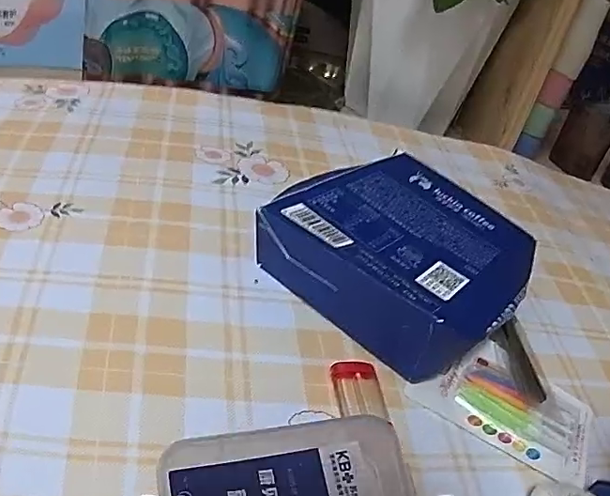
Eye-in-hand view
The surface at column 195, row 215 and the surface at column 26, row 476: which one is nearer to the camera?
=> surface at column 26, row 476
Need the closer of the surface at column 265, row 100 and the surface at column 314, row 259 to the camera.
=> surface at column 314, row 259
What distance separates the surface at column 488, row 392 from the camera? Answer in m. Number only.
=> 0.294
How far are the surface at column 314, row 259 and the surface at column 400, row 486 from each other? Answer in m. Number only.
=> 0.192
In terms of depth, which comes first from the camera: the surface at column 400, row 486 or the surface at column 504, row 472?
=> surface at column 400, row 486
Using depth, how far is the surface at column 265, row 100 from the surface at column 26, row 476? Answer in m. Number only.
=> 0.435
